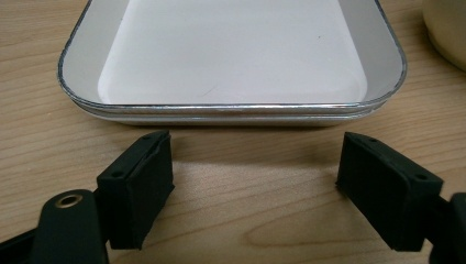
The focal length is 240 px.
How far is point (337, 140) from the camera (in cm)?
11.3
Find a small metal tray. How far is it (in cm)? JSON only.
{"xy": [273, 63], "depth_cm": 13.1}
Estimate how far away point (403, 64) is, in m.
0.10
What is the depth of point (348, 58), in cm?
13.2
